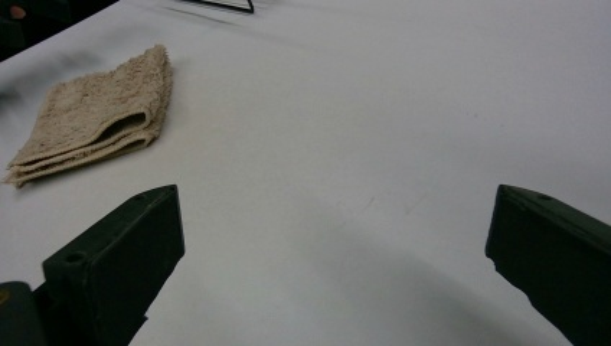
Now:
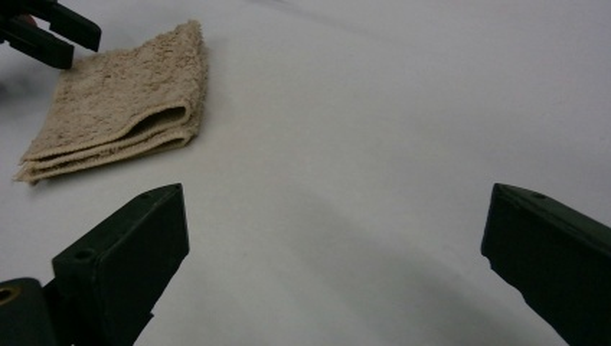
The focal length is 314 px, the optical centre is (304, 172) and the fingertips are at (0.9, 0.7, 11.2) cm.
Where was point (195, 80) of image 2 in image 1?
[156, 92]
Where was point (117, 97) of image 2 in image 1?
[92, 111]
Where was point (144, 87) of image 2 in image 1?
[115, 100]
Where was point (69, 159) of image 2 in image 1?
[49, 162]
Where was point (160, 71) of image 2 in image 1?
[130, 88]
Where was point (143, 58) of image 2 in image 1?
[117, 78]
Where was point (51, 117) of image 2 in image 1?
[36, 131]
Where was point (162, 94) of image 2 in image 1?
[128, 105]
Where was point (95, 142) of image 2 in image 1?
[71, 146]
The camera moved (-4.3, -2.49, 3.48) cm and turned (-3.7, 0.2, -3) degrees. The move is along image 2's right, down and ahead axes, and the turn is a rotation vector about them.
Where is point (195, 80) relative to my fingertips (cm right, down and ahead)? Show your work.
In image 1: (156, 92)
Lens distortion: small
Corrected for the turn = (156, 92) rotated by (3.7, -0.2, 3) degrees = (157, 62)
Parallax in x = 157 - 195 = -38 px
Pixels from centre = 157 - 304 = -147 px
Depth = (focal length * move right - pixels from centre * move ahead) / parallax = (314 * (-4.3) - (-147) * 3.48) / (-38) = (-1350.2 - (-511.56)) / (-38) = -838.64 / (-38) = 22.1 cm
Right of the camera = (x - centre x) * depth / focal length = (195 - 304) * 22.1 / 314 = -7.7 cm
Down from the camera = (y - centre y) * depth / focal length = (80 - 172) * 22.1 / 314 = -6.5 cm
From the fingertips = (right, down, depth) - fingertips = (-7.7, -6.5, 22.1) - (0.9, 0.7, 11.2) = (-8.6, -7.2, 10.9) cm
Is that point where the fingertips would close? no
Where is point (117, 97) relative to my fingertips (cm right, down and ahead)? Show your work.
In image 1: (92, 111)
Lens distortion: small
Corrected for the turn = (92, 111) rotated by (3.7, -0.2, 3) degrees = (91, 78)
Parallax in x = 91 - 117 = -26 px
Pixels from centre = 91 - 304 = -213 px
Depth = (focal length * move right - pixels from centre * move ahead) / parallax = (314 * (-4.3) - (-213) * 3.48) / (-26) = (-1350.2 - (-741.24)) / (-26) = -608.96 / (-26) = 23.4 cm
Right of the camera: about -14.1 cm
Down from the camera: about -5.7 cm
From the fingertips = (right, down, depth) - fingertips = (-14.1, -5.7, 23.4) - (0.9, 0.7, 11.2) = (-15.0, -6.4, 12.2) cm
Is that point where the fingertips would close? no
